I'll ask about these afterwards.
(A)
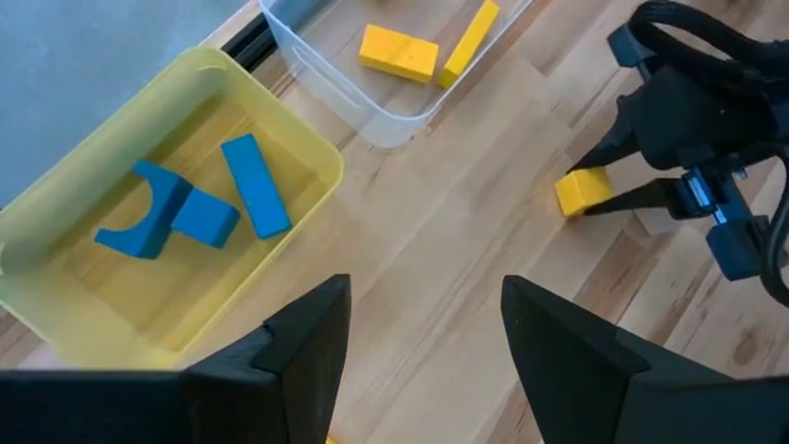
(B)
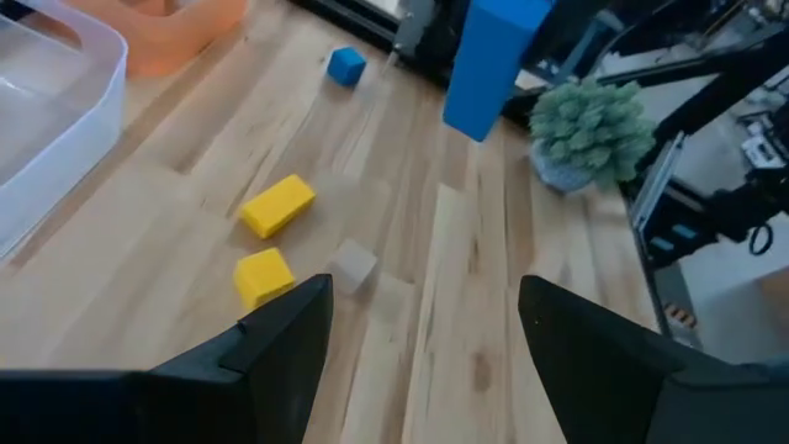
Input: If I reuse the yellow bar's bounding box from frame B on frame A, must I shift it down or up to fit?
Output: up
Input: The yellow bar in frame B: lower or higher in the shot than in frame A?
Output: lower
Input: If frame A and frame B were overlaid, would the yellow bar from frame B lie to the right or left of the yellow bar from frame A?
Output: left
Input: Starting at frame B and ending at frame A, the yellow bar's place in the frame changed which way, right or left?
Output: right
